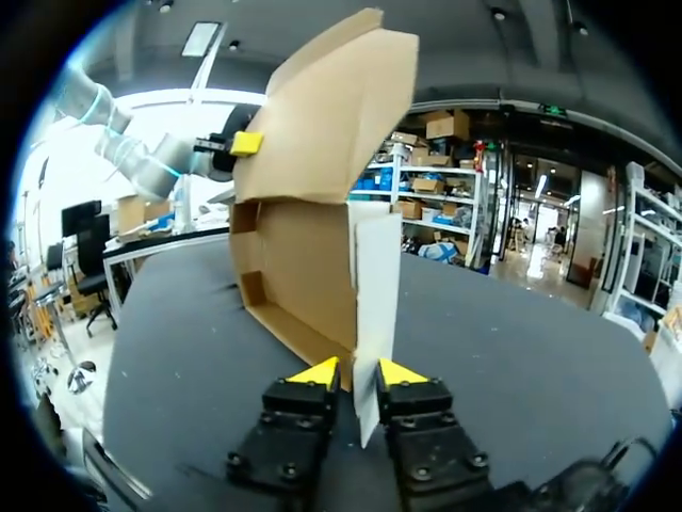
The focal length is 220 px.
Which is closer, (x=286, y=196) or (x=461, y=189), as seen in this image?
(x=286, y=196)

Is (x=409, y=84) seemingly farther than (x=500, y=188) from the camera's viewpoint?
No

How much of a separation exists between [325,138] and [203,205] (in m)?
3.104

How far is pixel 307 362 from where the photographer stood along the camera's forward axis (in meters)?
0.187

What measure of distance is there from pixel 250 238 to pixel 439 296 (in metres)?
0.303

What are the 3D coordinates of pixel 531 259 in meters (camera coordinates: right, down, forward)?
(4.377, -0.338, 4.320)

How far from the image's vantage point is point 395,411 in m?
0.069

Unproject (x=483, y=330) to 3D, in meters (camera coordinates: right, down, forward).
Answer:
(0.165, 0.074, 0.250)

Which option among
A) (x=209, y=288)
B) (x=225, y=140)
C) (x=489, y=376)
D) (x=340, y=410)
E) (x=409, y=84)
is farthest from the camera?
(x=209, y=288)

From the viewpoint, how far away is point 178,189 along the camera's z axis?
3.746ft

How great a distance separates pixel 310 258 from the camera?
8.10 inches

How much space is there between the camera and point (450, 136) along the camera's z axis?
83.69 inches

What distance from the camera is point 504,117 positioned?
2.006 metres

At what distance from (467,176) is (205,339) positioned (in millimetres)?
2859

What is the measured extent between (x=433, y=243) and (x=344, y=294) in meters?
2.675

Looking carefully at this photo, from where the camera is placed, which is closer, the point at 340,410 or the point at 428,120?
the point at 340,410

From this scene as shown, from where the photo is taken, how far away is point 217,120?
6.909 ft

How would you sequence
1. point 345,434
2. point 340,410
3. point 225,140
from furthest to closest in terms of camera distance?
1. point 225,140
2. point 340,410
3. point 345,434

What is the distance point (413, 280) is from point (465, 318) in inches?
6.12

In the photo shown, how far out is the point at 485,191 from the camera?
2.246 metres

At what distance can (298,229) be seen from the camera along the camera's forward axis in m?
0.208

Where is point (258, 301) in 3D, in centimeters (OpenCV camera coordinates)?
(-13.3, 3.8, 28.4)

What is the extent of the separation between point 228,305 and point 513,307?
0.451 meters
